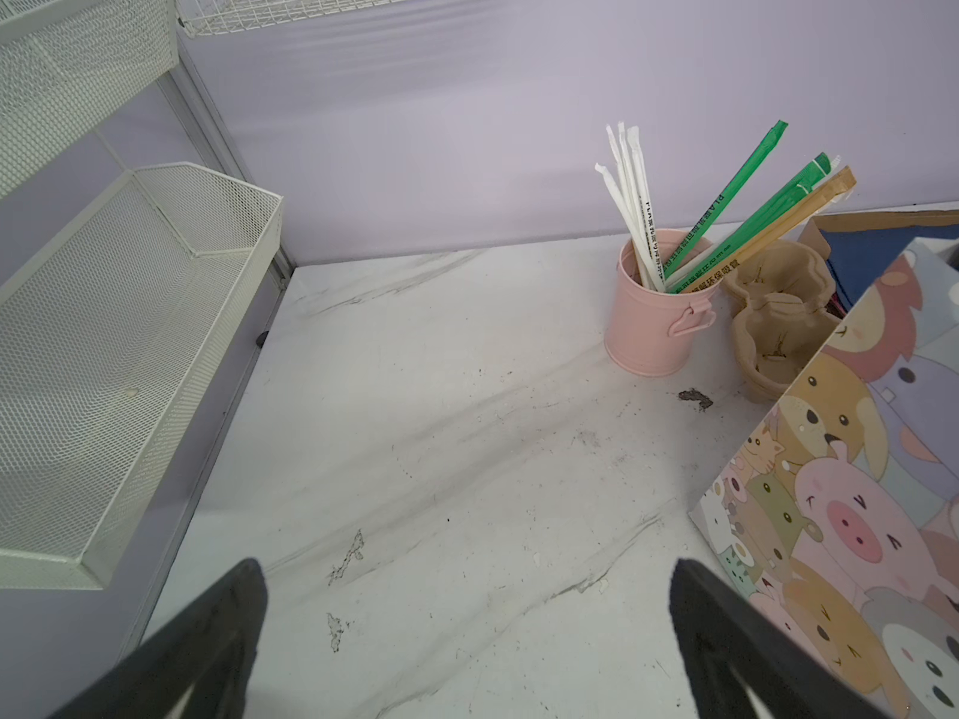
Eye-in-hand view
Carrying the pink mug at <648, 318> to the cartoon-printed paper bag at <904, 498> means a horizontal move to the right in the frame.
The answer for where the pink mug at <648, 318> is vertically in the image relative to the cartoon-printed paper bag at <904, 498> is up.
In terms of distance from the viewer, the pink mug at <648, 318> is, compared with the cartoon-printed paper bag at <904, 498>, farther.
